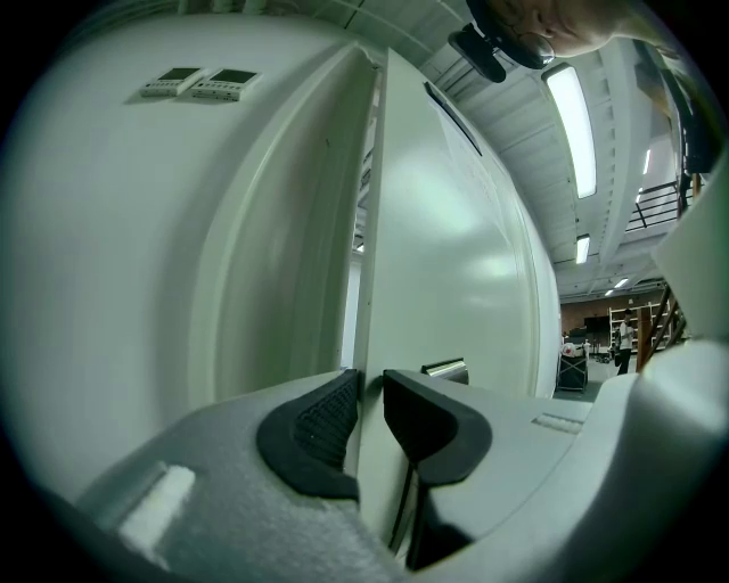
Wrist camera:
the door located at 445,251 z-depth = 16.6 centimetres
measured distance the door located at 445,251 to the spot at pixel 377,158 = 11.2 centimetres
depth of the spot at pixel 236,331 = 10.4 centimetres
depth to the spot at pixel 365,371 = 10.9 centimetres
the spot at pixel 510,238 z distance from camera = 42.7 centimetres
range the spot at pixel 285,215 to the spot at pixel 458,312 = 19.1 centimetres
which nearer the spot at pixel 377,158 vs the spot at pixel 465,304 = the spot at pixel 377,158
